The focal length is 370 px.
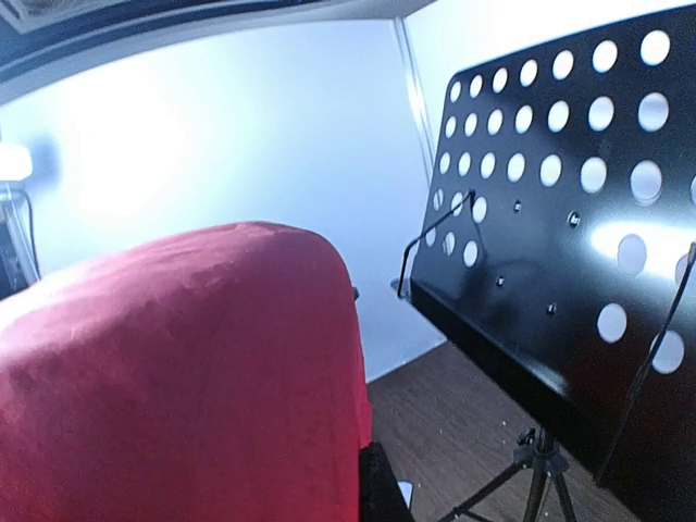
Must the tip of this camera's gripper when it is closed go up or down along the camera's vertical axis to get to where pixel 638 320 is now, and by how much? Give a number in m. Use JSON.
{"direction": "up", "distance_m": 0.020}

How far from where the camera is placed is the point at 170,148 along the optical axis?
692 mm

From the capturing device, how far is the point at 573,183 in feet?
0.724

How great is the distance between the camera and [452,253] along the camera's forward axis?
36.8cm

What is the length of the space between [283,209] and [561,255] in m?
0.689

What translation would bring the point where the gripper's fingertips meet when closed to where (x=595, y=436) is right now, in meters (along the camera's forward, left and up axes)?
(0.076, -0.141, -0.051)

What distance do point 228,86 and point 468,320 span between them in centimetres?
69.6

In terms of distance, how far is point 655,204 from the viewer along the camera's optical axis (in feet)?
0.518

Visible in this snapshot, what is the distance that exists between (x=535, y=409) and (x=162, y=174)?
2.515 feet

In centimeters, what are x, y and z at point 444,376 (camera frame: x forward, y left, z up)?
(92.1, -23.9, -31.2)

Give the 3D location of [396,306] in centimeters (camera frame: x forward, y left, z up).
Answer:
(103.9, -12.1, -13.5)

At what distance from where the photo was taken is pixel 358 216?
3.049 feet

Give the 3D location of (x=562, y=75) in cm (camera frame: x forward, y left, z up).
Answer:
(22.5, -15.9, 13.9)

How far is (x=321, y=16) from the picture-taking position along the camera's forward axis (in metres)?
0.758

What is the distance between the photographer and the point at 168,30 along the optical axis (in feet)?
1.922

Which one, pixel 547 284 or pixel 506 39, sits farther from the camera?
pixel 506 39

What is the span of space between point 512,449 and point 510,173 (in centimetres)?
61.1

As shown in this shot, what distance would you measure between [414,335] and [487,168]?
0.834m

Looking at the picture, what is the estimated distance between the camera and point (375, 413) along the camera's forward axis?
84.2 cm

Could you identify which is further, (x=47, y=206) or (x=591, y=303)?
(x=47, y=206)

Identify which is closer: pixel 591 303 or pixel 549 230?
pixel 591 303

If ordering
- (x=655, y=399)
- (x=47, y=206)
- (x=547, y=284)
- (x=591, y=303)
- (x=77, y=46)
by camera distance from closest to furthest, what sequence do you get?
1. (x=655, y=399)
2. (x=591, y=303)
3. (x=547, y=284)
4. (x=77, y=46)
5. (x=47, y=206)

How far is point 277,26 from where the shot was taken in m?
0.732

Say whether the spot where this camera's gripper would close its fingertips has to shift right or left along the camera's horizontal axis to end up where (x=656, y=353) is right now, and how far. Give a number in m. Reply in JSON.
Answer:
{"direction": "right", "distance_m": 0.162}

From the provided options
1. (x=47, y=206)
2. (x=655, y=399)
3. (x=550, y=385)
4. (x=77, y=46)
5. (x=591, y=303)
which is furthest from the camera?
(x=47, y=206)

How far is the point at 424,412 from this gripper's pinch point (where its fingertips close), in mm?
801

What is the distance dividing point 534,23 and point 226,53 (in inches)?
25.15
